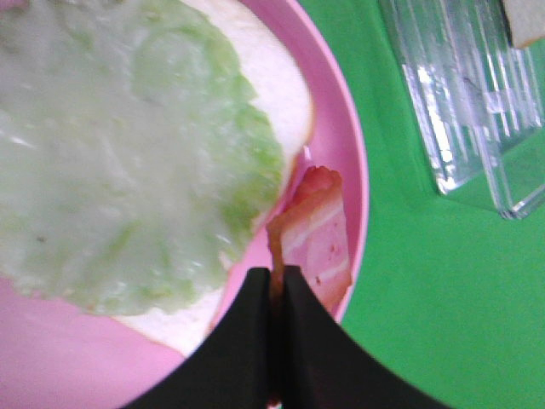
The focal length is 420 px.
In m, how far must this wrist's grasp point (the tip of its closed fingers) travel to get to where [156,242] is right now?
0.057

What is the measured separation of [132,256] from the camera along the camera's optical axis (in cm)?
15.3

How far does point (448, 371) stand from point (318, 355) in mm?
257

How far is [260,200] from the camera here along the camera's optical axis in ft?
0.578

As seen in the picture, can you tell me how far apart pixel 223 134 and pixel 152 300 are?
2.72 inches

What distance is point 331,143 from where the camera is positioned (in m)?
0.201

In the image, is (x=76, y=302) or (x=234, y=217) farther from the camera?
(x=234, y=217)

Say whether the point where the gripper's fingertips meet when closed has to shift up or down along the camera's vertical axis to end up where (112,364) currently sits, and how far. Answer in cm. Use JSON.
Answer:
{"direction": "down", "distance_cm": 4.2}

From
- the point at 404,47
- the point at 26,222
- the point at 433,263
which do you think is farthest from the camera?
the point at 433,263

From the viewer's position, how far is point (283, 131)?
182 mm

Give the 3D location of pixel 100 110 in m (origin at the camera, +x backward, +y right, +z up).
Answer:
(-0.146, -0.059, 0.026)

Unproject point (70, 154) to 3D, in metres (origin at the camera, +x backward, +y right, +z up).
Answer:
(-0.142, -0.067, 0.010)

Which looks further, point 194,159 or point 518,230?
point 518,230

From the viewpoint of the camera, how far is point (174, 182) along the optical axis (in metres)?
0.159

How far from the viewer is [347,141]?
0.197 metres

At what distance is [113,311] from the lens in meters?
0.153

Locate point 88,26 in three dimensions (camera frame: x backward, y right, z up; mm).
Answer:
(-143, -62, 54)

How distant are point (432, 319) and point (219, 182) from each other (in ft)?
0.613

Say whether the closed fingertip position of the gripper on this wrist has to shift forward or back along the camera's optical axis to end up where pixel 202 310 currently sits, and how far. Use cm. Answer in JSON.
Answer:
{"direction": "forward", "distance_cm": 5.1}

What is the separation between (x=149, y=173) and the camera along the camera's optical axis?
15.5 centimetres

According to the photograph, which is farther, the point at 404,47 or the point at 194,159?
the point at 404,47

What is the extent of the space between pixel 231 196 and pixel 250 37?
66mm

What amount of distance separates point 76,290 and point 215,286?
0.052 m

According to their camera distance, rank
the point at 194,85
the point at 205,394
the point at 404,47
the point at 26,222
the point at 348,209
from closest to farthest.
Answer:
the point at 205,394, the point at 26,222, the point at 194,85, the point at 348,209, the point at 404,47

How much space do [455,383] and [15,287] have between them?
0.279 m

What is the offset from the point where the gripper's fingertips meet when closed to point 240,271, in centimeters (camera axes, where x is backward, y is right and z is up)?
(-6.7, -1.3, -0.7)

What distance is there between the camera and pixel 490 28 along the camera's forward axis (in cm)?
27.8
